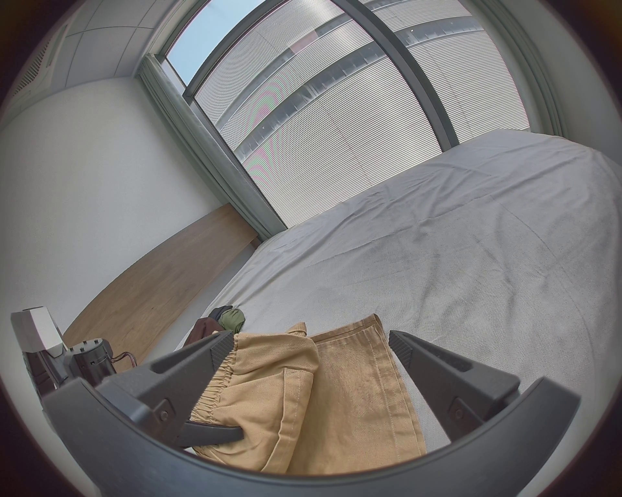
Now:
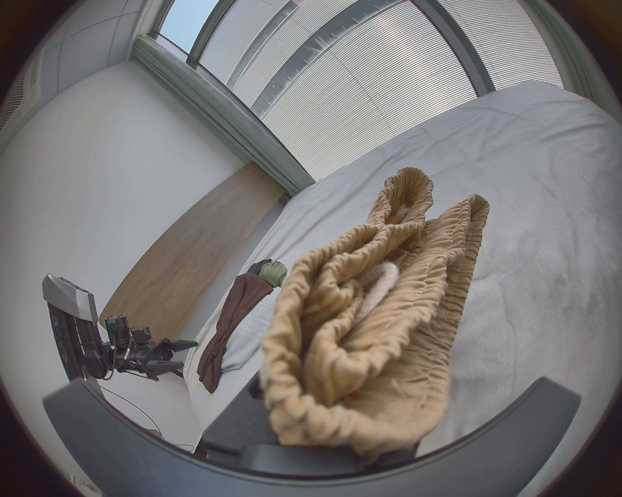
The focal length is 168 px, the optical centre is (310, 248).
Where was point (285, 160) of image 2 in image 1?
[260, 205]
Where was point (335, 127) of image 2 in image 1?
[308, 179]
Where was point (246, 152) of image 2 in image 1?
[224, 193]
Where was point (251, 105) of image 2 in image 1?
[236, 146]
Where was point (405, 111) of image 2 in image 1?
[373, 168]
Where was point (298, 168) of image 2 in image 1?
[271, 214]
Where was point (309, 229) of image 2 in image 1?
[271, 280]
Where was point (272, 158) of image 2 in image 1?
[248, 202]
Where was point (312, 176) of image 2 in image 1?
[285, 223]
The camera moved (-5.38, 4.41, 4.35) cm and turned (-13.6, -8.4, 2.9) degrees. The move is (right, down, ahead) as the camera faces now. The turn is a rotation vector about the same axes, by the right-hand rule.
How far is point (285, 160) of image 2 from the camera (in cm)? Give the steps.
Same point in image 1: (260, 205)
Lens distortion: too large to triangulate
Depth ≈ 118.1 cm
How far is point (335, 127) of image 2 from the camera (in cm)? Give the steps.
Same point in image 1: (308, 179)
Lens distortion: too large to triangulate
Depth ≈ 97.4 cm
